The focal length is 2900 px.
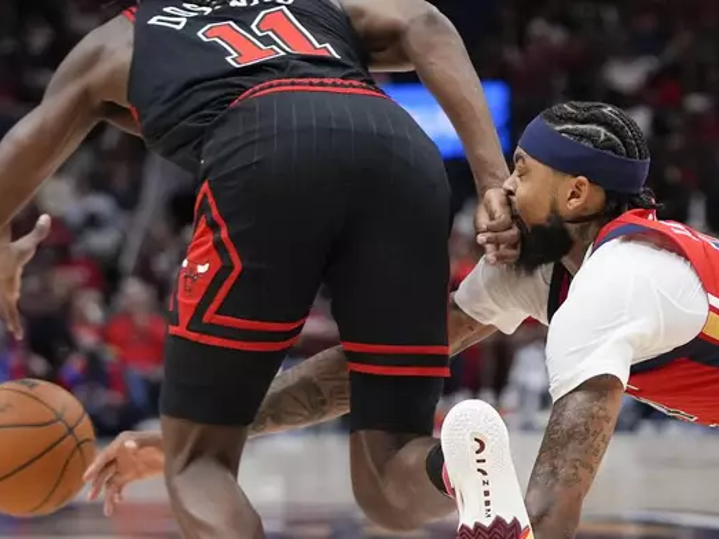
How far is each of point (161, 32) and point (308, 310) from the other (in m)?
0.95

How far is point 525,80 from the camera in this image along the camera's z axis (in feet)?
98.9

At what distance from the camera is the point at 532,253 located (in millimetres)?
7254

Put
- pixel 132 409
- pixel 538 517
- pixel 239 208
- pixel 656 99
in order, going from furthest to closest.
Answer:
pixel 656 99 > pixel 132 409 > pixel 239 208 > pixel 538 517

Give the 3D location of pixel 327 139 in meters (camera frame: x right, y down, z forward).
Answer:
(-0.08, -0.33, 7.29)

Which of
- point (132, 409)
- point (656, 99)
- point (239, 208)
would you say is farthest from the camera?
point (656, 99)

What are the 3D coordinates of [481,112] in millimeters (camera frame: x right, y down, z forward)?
(336, -433, 7973)

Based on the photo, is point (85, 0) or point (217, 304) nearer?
point (217, 304)

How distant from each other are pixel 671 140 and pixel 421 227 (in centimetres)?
2107

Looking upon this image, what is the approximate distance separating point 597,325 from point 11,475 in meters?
3.21

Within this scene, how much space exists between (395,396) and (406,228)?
19.1 inches

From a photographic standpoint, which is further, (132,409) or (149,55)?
(132,409)

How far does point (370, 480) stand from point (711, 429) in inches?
588

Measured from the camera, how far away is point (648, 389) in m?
7.04

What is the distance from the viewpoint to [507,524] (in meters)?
5.90

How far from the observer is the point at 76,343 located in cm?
2287

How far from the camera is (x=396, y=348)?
7.52 m

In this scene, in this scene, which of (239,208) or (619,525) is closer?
(239,208)

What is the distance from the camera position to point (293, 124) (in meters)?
7.31

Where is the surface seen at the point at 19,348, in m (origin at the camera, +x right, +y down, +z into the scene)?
(-2.67, 0.62, 22.84)

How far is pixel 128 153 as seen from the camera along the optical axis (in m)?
29.6

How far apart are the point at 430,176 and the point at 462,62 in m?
0.56

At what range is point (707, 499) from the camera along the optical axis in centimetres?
1613
